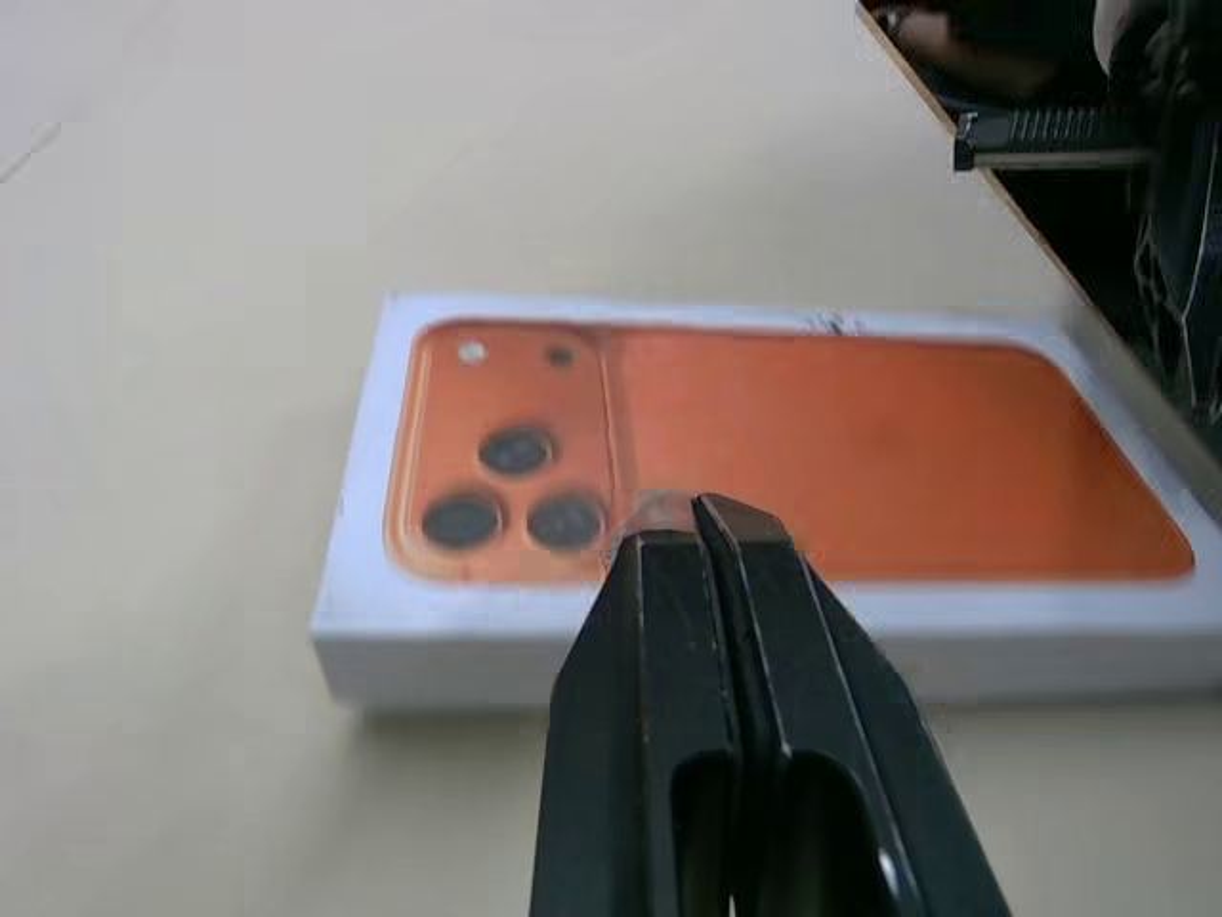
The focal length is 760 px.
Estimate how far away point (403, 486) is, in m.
0.13
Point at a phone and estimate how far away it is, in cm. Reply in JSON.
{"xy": [527, 488], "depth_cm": 13.2}
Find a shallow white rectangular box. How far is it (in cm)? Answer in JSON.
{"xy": [417, 625], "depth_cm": 11.4}
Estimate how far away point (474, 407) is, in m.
0.14
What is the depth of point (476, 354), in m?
0.15
